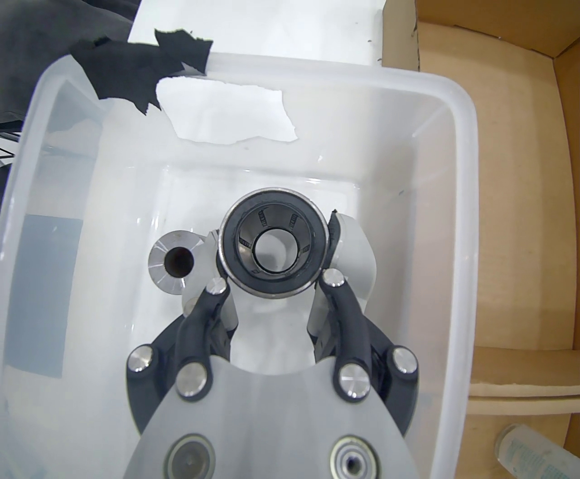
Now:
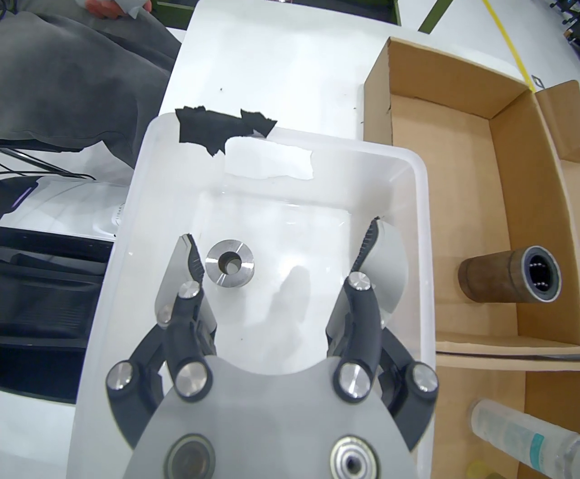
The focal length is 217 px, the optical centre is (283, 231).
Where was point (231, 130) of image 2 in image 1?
[150, 68]
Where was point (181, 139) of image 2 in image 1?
[99, 95]
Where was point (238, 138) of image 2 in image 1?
[167, 80]
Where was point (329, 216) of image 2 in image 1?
[329, 192]
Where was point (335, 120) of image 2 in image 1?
[341, 60]
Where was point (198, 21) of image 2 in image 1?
out of view
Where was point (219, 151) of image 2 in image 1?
[150, 106]
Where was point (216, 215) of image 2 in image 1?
[184, 195]
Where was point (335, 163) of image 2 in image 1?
[324, 110]
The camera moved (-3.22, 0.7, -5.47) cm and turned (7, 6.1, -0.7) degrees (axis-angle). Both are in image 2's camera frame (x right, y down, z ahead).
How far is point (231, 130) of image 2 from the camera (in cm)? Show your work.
Match in image 1: (150, 68)
Lens distortion: too large to triangulate
Depth by eye ≈ 15.0 cm
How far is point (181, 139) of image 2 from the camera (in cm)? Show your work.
Match in image 1: (99, 95)
Lens distortion: too large to triangulate
Depth by eye ≈ 16.1 cm
